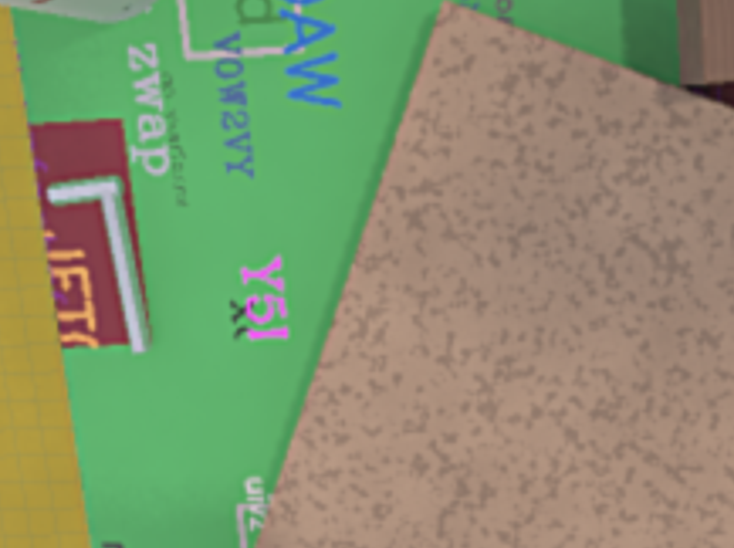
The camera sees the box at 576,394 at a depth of 35.9 centimetres.
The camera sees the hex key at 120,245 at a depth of 38.9 centimetres.
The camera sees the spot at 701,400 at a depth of 35.3 centimetres.
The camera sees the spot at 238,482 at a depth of 40.4 centimetres.
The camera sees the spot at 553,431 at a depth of 36.2 centimetres.
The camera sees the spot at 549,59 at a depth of 34.2 centimetres.
